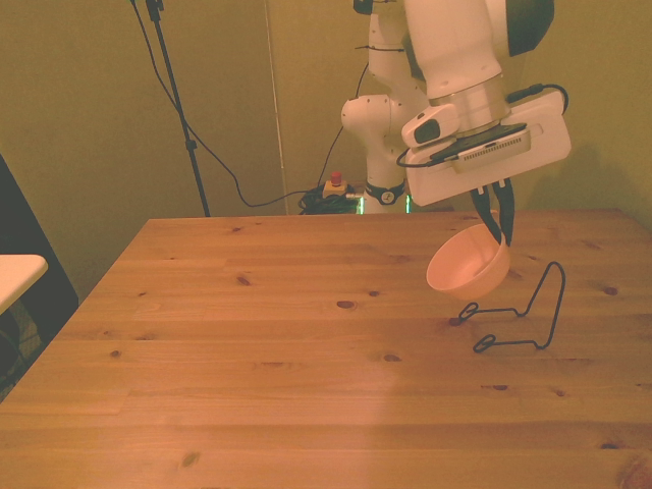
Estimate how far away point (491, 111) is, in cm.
45.8
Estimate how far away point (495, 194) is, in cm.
52.6
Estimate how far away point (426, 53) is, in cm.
45.3
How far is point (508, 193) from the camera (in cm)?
52.2
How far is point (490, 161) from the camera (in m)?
0.502
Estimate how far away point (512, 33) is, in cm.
49.0
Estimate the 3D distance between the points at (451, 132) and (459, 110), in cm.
2.6
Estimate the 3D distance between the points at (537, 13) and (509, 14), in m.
0.030
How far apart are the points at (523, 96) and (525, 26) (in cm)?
8.4
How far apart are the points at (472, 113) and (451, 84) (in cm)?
4.0
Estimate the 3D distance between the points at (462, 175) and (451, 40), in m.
0.159
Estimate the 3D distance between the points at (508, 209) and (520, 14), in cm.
23.2
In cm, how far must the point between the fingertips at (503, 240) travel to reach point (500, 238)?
1.6
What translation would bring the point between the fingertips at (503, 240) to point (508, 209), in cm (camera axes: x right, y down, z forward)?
-0.6, -4.1, -3.0
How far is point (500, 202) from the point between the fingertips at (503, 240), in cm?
6.3
